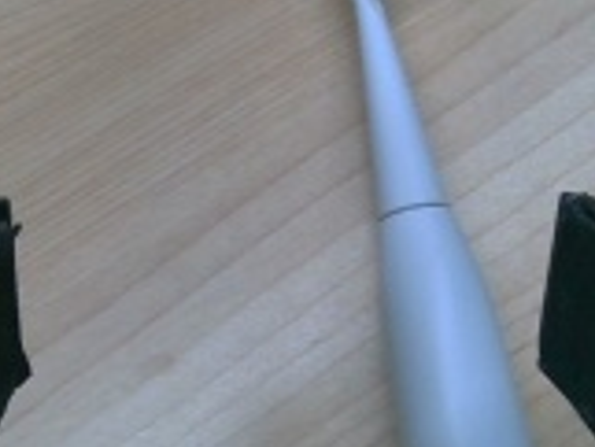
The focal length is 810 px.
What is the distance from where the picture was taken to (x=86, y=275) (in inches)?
7.84

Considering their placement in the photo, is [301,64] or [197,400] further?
[301,64]

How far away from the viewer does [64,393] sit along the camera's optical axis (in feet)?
0.627

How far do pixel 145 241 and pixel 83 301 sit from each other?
0.071 ft

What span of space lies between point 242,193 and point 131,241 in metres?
0.031

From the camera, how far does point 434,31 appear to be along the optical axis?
0.208 m

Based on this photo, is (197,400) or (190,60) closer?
(197,400)

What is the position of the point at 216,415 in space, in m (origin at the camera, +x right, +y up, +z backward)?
(-0.019, -0.045, -0.187)

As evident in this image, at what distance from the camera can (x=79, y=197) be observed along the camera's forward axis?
0.205 metres

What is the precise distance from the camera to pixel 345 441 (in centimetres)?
18.2

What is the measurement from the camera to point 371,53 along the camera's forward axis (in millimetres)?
197

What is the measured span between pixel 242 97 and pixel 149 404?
0.266 ft

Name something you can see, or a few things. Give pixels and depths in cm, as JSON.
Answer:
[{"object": "toothbrush handle", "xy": [463, 386], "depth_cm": 16.9}]

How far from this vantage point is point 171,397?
0.189 metres

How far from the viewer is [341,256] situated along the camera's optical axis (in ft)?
0.638

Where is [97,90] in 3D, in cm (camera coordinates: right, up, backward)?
(-5.5, 3.6, -21.4)
